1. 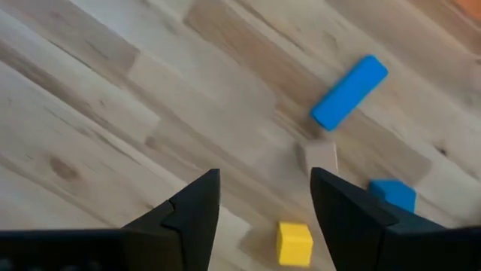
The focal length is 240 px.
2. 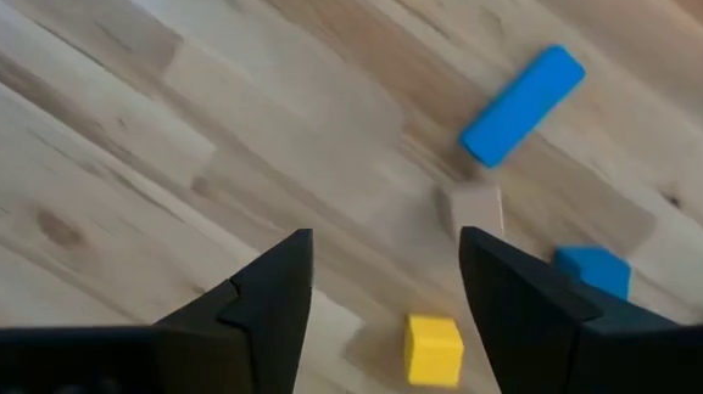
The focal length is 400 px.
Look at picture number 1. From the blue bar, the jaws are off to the left as seen in the photo.
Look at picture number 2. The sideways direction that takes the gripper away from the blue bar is left.
